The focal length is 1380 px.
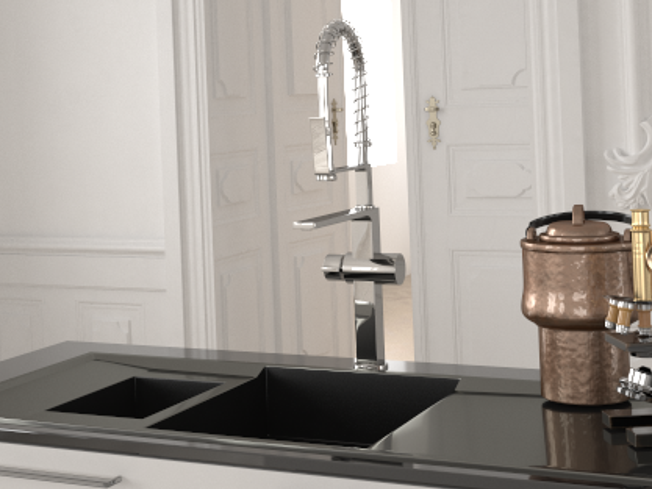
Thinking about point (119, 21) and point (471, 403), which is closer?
point (471, 403)

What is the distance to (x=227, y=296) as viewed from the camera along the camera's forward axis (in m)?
5.32

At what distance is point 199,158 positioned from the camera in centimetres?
511

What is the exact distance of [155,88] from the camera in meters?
5.16

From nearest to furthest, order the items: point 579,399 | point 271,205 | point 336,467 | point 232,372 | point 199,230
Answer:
point 336,467 → point 579,399 → point 232,372 → point 199,230 → point 271,205

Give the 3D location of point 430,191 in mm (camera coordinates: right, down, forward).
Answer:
(399, -208, 5376)

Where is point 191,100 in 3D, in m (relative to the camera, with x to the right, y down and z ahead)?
(-0.50, -0.53, 5.09)

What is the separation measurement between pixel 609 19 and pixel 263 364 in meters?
2.51

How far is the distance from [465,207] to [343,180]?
954 millimetres

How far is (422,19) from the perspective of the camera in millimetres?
5308

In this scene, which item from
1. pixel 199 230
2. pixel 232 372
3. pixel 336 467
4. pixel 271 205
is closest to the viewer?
pixel 336 467

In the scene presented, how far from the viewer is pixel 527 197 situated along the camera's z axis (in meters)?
5.23

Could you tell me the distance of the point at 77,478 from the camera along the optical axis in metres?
1.89

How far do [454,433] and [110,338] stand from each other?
3554mm

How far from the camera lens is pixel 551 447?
6.03 ft

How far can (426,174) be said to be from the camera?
538cm

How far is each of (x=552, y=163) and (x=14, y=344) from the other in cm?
229

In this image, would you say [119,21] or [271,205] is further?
[271,205]

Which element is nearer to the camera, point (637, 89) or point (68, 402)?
point (68, 402)

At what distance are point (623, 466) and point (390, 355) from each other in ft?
17.8

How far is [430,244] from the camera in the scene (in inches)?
213

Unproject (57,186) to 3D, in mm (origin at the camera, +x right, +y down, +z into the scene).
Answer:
(-1057, -224, 5385)

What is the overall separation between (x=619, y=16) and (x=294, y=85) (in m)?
1.66
